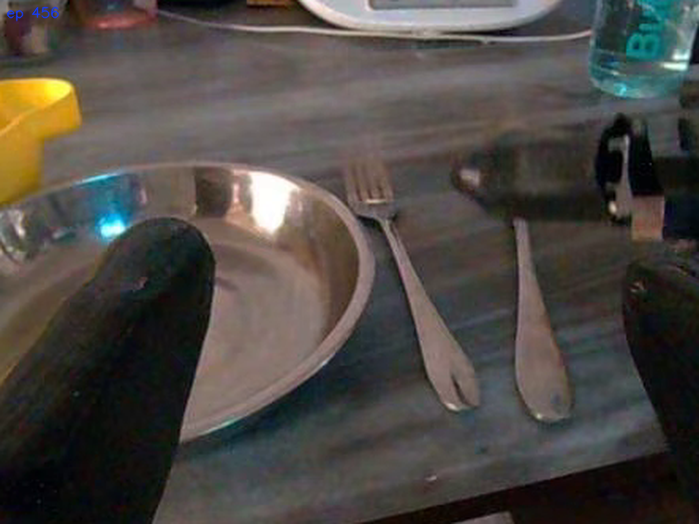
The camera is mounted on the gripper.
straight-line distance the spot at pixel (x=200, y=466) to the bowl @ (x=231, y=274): 9 cm
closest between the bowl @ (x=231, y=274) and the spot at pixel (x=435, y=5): the bowl @ (x=231, y=274)
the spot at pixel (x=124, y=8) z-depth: 58 cm
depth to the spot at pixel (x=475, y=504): 20 cm
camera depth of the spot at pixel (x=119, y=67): 49 cm
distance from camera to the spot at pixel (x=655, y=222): 18 cm
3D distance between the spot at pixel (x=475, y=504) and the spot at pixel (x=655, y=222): 10 cm
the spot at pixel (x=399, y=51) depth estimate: 52 cm
